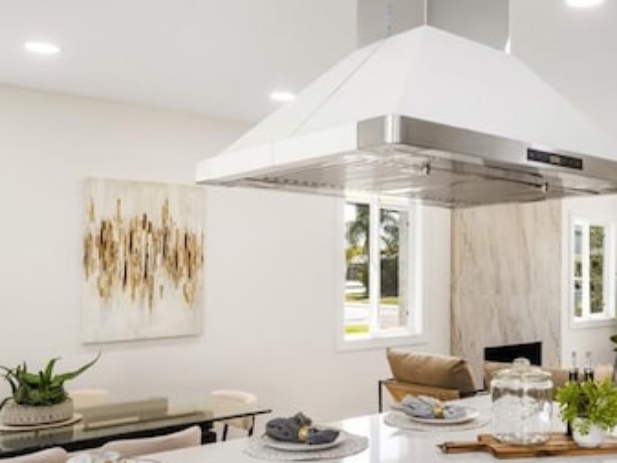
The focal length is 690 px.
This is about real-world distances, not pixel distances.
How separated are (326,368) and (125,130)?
7.50 ft

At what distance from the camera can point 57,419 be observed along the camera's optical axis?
3.23 meters

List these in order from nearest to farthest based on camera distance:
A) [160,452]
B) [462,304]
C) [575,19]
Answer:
1. [160,452]
2. [575,19]
3. [462,304]

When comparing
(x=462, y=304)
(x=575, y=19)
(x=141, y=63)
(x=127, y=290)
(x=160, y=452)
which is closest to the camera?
(x=160, y=452)

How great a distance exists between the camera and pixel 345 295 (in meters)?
5.64

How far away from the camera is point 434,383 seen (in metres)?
4.33

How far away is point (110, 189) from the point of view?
15.2 feet

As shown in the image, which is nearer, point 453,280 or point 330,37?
point 330,37

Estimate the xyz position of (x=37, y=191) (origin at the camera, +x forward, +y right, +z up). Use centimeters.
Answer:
(442, -158, 23)

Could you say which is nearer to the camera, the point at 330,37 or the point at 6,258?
the point at 330,37

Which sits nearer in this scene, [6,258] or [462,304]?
[6,258]

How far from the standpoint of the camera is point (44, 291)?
4.41m

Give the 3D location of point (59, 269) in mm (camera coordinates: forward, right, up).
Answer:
(4465, -1479, -242)

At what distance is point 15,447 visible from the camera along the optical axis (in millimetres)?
2851

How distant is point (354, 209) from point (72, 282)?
234 cm

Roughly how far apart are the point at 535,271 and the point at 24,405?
16.0ft

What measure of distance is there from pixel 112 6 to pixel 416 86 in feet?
6.49

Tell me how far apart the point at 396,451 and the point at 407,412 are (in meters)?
0.38

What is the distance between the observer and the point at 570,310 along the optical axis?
753cm

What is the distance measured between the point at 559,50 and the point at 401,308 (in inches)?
131

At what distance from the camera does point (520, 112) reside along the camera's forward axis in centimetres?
155

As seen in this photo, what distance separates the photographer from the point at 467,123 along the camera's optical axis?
139 cm

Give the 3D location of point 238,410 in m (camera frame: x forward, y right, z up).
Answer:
(3.59, -0.35, -0.92)
